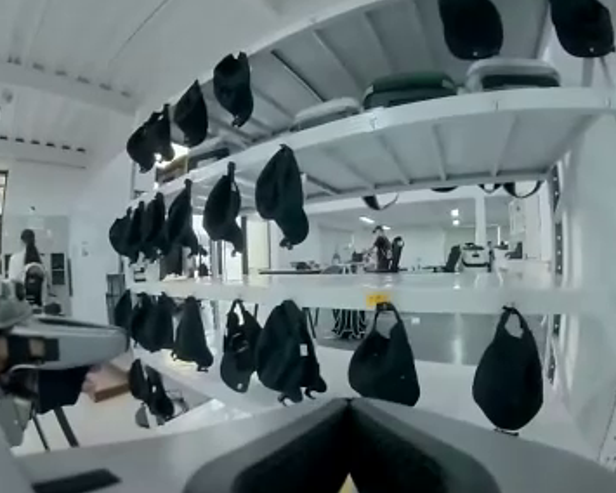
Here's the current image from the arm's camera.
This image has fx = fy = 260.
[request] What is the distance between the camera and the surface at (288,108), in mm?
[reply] 1297 mm, roughly.
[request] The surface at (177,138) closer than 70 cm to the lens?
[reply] No
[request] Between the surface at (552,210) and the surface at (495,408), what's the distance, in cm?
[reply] About 85.8 cm.
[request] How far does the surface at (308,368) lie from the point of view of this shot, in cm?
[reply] It's about 61.2 cm away.
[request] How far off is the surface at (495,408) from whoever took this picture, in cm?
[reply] 35.6 cm, roughly.
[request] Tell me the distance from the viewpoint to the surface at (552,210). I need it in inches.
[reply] 29.7 in or so.
